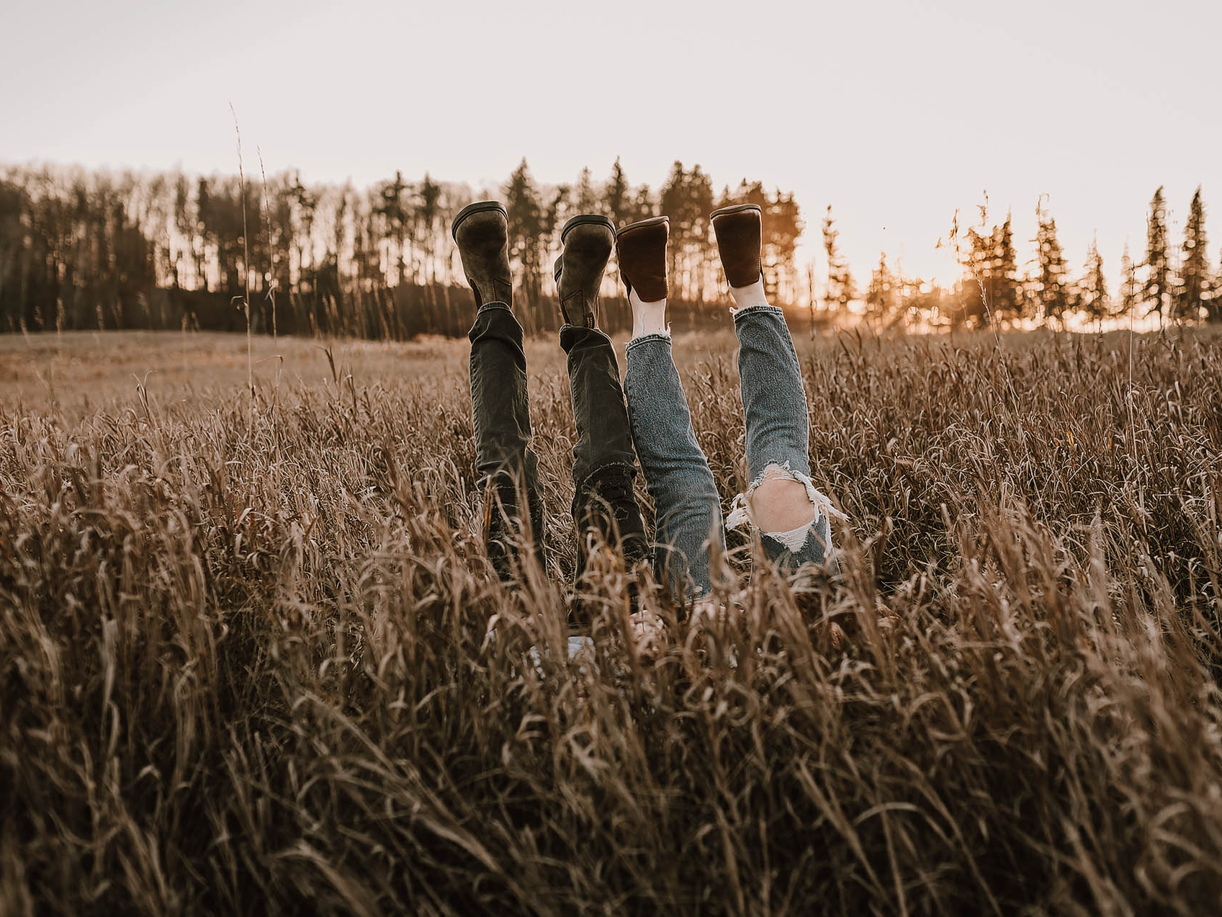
the dark brown suede boot near (582, 266) grip opening (m): 0.09
the light blue ripped jeans near (688, 462) distance to camera (m): 1.30
